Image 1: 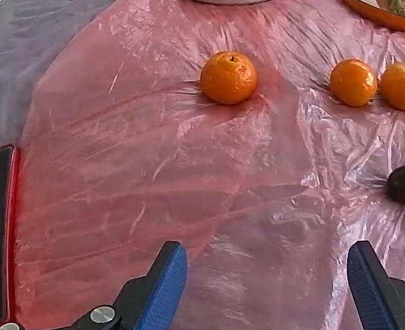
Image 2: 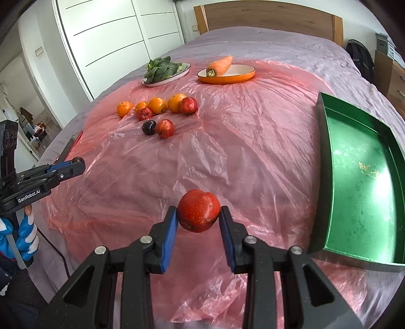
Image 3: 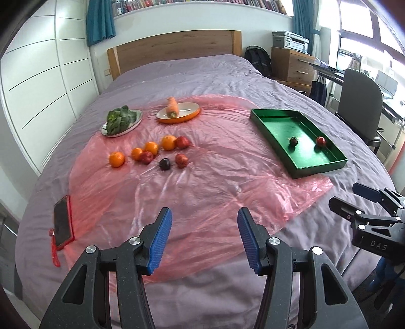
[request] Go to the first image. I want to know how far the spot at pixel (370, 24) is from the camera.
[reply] 34.0 cm
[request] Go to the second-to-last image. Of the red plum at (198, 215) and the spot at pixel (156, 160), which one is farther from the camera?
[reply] The spot at pixel (156, 160)
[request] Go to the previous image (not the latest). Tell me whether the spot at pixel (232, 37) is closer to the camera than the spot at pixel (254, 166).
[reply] No
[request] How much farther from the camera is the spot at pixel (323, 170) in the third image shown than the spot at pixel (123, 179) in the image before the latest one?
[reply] 10.4 cm
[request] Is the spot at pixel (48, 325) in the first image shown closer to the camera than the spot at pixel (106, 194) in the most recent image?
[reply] Yes
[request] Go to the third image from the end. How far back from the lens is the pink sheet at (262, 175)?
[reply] 21.6 cm
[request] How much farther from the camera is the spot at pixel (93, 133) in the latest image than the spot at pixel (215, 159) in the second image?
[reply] 34.2 cm
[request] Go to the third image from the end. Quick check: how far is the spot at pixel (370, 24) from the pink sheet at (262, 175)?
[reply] 26.3 cm
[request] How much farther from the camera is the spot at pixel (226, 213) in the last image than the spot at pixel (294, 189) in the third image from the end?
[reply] 6.0 cm
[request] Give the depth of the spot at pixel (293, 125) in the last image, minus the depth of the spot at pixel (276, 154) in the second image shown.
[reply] 30.9 cm
